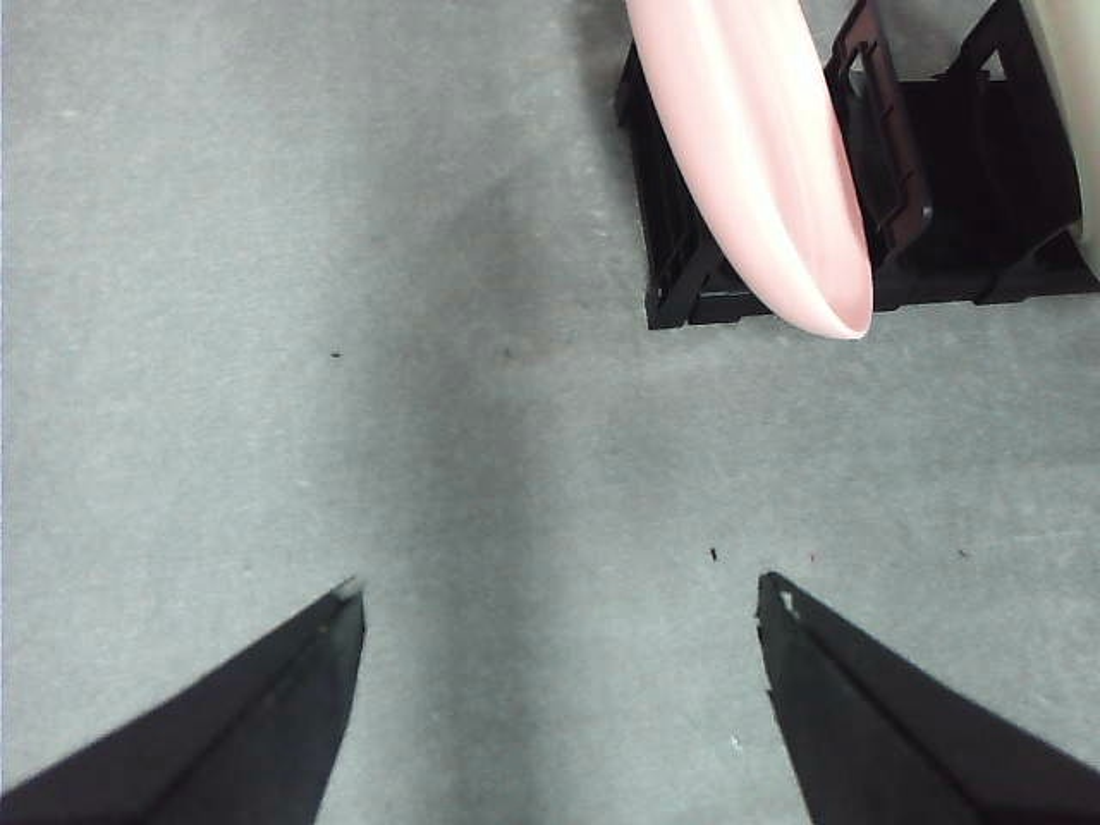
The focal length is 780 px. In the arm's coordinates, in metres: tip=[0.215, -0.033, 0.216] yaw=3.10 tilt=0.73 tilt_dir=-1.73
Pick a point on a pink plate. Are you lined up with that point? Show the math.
Pink plate: at (734, 78)
Where the gripper would land, going straight down: (517, 669)
Gap right in the image ≈ 0.056 m
Gap up in the image ≈ 0.157 m
Image right, in the arm's axes = (cos(yaw), sin(yaw)) = (cos(3.10), sin(3.10)) = (-0.999, 0.042)
Image up, in the arm's axes = (-sin(yaw), cos(yaw)) = (-0.042, -0.999)
Move = gap right · image right + gap up · image up = 0.056 · (-0.999, 0.042) + 0.157 · (-0.042, -0.999) = (-0.063, -0.154) m
New position = tip + move = (0.215, -0.033) + (-0.063, -0.154) = (0.152, -0.187) m
Length of the move = √((-0.063)² + (-0.154)²) = 0.166 m
Lined up (within 0.02 m)? 0.166 ≥ 0.02, so no
